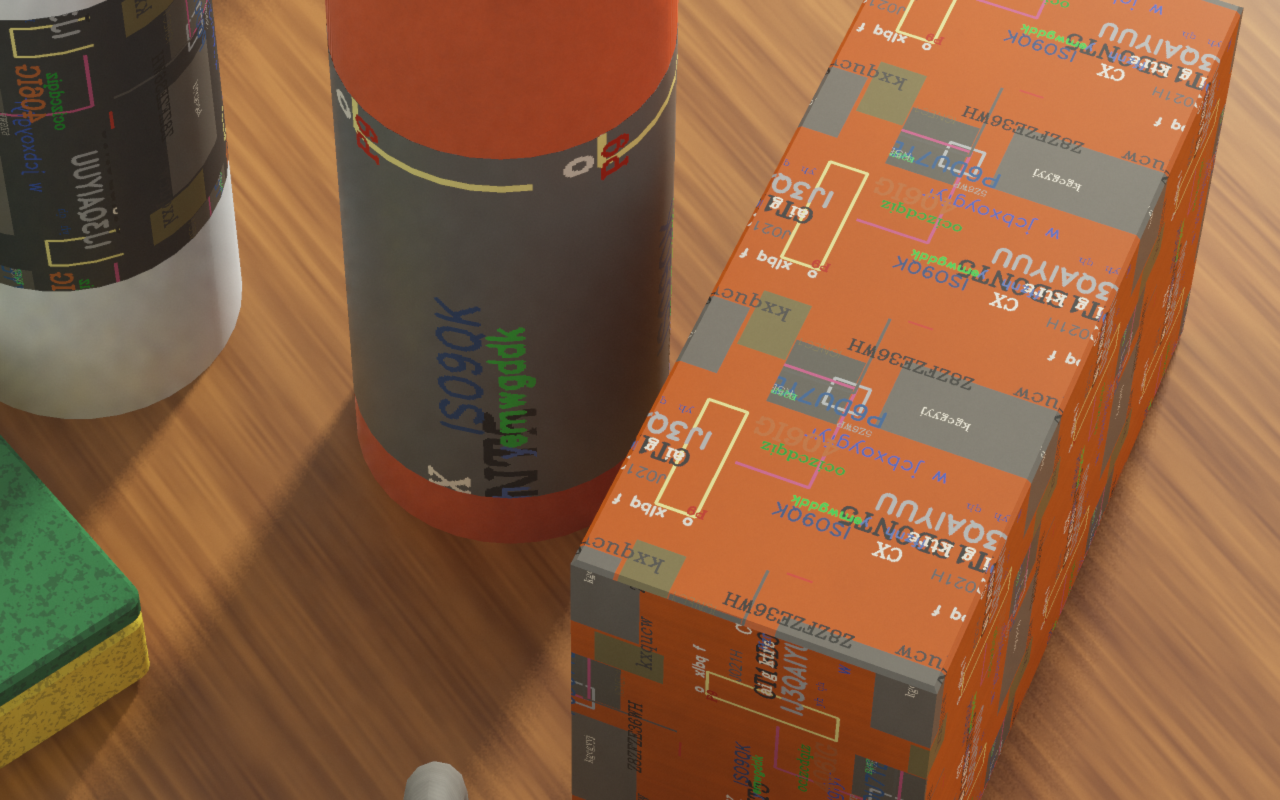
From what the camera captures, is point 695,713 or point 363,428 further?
point 363,428

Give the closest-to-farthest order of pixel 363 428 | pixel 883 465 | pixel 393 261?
pixel 883 465
pixel 393 261
pixel 363 428

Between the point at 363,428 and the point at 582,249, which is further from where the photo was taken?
the point at 363,428

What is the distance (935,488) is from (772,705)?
0.044m

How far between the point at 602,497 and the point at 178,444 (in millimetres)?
83

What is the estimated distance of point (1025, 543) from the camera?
700 mm

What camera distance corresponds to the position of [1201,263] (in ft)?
2.727

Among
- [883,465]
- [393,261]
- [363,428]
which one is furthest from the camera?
[363,428]

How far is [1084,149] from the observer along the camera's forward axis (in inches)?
28.49

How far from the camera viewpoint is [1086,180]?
72.0 centimetres

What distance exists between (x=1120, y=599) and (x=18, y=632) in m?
0.203

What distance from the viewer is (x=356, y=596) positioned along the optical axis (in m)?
0.783

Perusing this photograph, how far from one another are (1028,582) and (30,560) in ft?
0.590

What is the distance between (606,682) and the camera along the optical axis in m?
0.696

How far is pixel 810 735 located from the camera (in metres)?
0.683

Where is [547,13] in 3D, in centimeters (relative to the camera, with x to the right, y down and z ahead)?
(-1.5, -6.2, 67.9)

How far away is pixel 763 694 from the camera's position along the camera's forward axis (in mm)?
679

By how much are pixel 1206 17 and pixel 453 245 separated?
0.459 ft

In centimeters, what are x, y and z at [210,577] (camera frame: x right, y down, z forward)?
(-8.0, 3.3, 78.5)

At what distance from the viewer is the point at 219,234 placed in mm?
793

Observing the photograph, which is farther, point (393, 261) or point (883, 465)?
point (393, 261)

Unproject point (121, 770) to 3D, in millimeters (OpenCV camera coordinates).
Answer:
(-94, 67, 760)

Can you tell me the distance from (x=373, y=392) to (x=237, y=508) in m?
0.040
